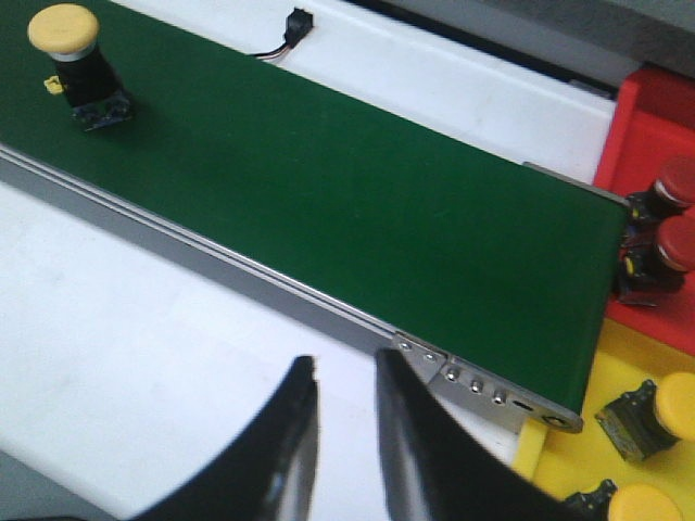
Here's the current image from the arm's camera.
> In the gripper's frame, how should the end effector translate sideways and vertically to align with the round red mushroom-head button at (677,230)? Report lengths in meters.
Right 0.206 m and down 0.039 m.
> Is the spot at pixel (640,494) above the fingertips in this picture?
No.
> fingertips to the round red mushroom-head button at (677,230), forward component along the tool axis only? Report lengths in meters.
0.228 m.
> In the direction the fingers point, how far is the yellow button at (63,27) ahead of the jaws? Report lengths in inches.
9.4 in.
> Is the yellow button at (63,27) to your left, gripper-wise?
Yes.
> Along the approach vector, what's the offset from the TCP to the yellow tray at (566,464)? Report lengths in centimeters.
17.8 cm.
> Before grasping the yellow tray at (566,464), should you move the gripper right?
Yes.
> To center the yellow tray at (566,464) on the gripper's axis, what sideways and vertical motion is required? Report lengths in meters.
Right 0.138 m and down 0.179 m.
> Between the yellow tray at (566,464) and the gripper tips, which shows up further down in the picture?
The yellow tray at (566,464).
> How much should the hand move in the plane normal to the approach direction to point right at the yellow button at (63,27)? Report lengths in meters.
Left 0.168 m and up 0.081 m.
